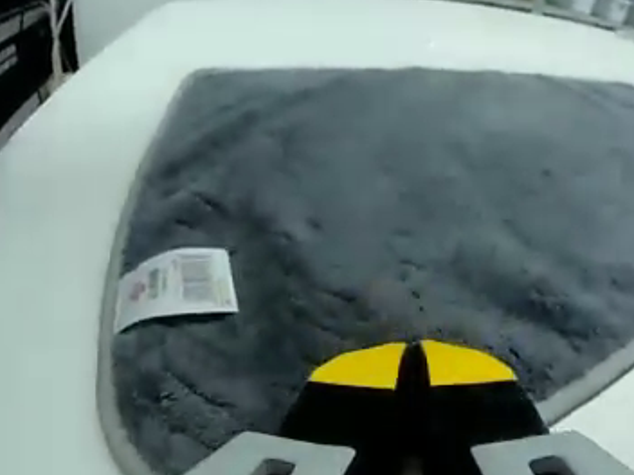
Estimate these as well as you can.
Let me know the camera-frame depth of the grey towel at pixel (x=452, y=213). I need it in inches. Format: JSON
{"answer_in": 7.0}

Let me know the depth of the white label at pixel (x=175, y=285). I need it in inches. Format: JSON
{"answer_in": 5.7}

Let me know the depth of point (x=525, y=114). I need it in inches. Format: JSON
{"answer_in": 10.8}

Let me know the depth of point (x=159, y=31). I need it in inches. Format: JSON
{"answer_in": 21.0}

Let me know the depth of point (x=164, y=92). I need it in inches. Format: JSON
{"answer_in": 12.3}

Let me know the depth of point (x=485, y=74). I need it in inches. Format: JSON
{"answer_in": 13.9}

